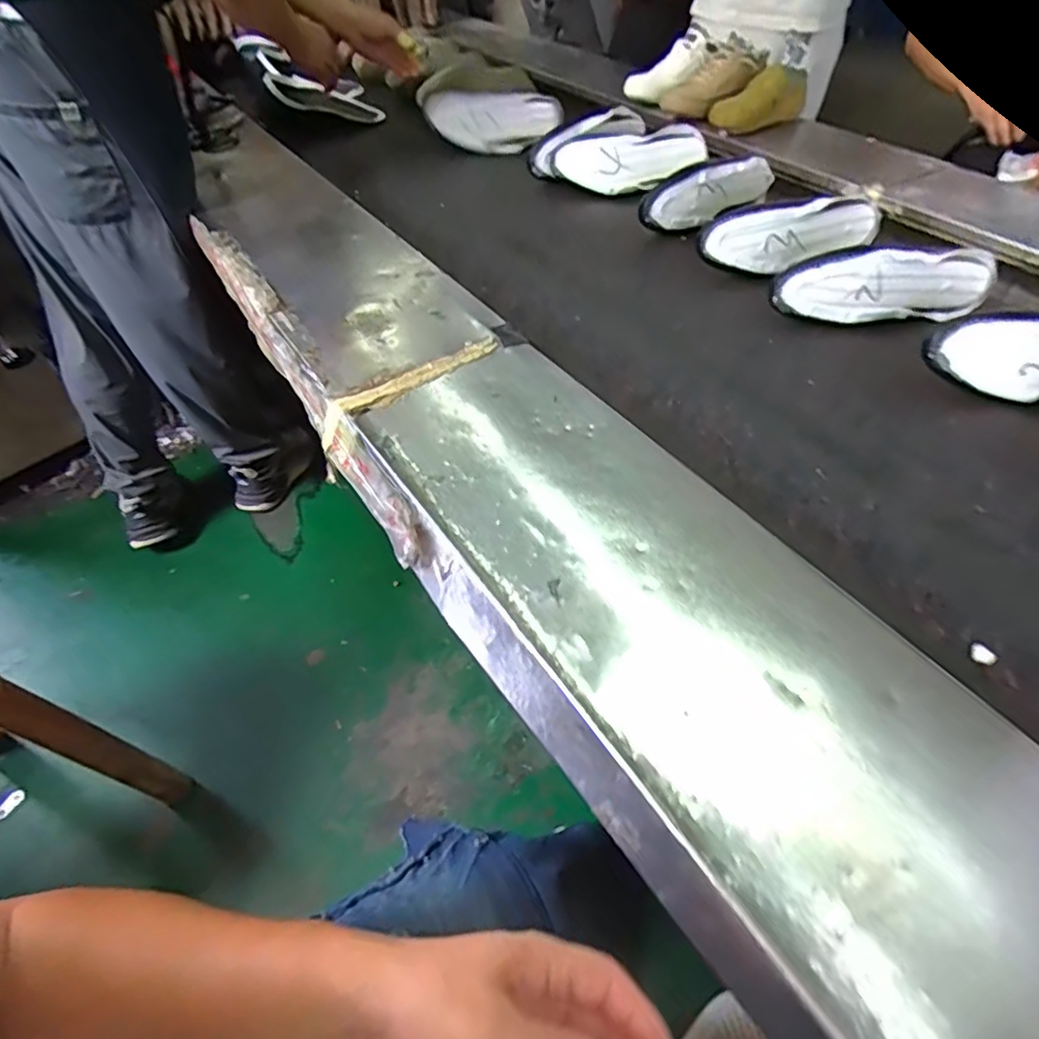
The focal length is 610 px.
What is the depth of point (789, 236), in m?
0.840
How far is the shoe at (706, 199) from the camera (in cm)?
97.0
